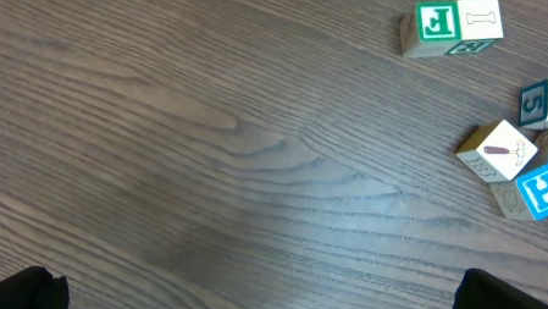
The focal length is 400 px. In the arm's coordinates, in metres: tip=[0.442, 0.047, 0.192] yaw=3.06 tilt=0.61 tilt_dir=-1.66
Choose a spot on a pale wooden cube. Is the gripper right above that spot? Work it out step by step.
Pale wooden cube: at (497, 150)
Going straight down, the gripper lands at: (242, 240)
Gap right in the image: about 0.172 m
Gap up in the image: about 0.062 m
Image right, in the arm's axes = (cos(yaw), sin(yaw)) = (cos(3.06), sin(3.06)) = (-0.997, 0.082)
Image up, in the arm's axes = (-sin(yaw), cos(yaw)) = (-0.082, -0.997)
Move = gap right * image right + gap up * image up = 0.172 * (-0.997, 0.082) + 0.062 * (-0.082, -0.997) = (-0.177, -0.048) m
New position = tip + move = (0.442, 0.047) + (-0.177, -0.048) = (0.265, -0.001) m
Distance to move = sqrt((-0.177)^2 + (-0.048)^2) = 0.183 m
Lined up (within 0.02 m)? 0.183 >= 0.02, so no
